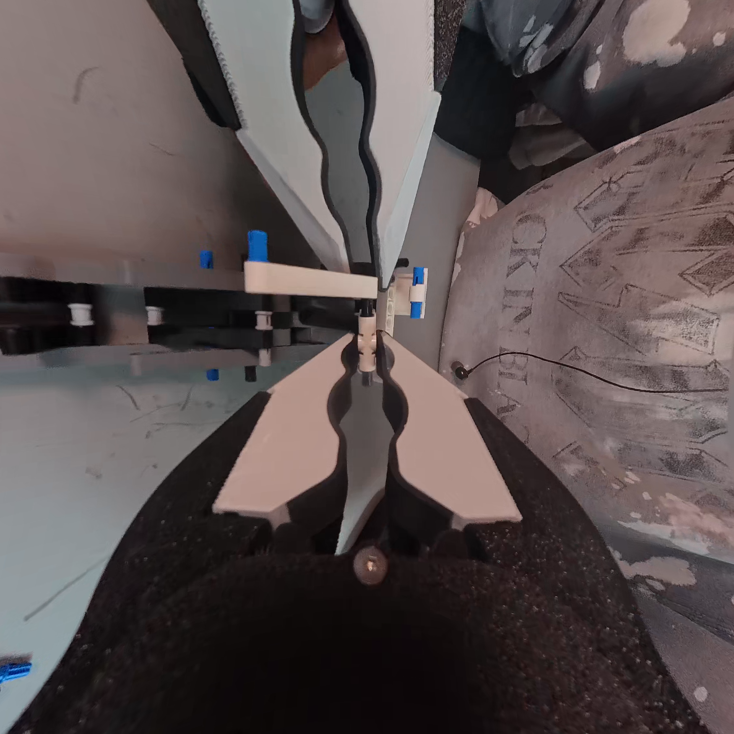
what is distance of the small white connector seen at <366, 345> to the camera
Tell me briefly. About 13.1 centimeters.
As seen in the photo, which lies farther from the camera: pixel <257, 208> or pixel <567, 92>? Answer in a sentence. Pixel <567, 92> is the farther one.
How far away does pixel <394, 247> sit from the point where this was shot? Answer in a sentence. The camera is 11.9 centimeters from pixel <394, 247>.
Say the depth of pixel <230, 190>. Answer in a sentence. Its depth is about 16.2 centimeters.
